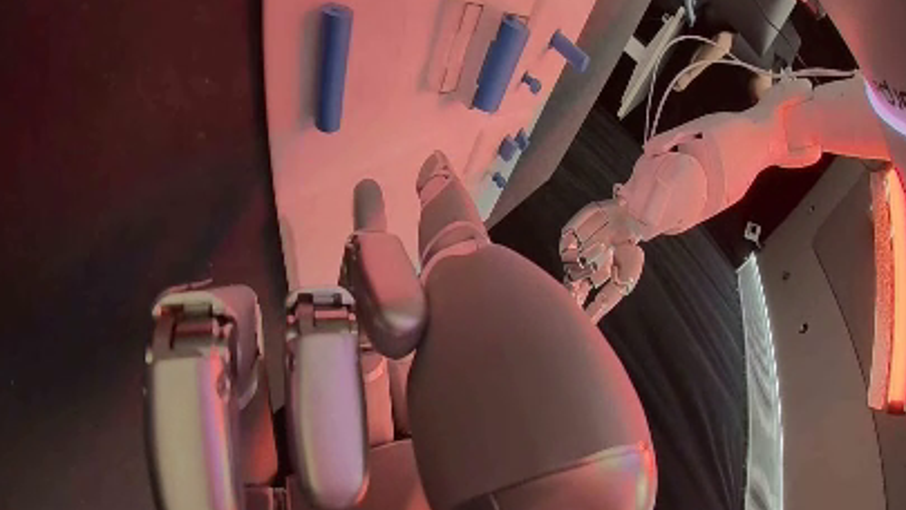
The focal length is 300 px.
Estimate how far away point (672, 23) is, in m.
1.060
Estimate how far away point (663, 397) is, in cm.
114.2
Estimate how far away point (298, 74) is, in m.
0.120
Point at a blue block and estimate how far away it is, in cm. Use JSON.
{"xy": [336, 21], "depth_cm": 10.3}
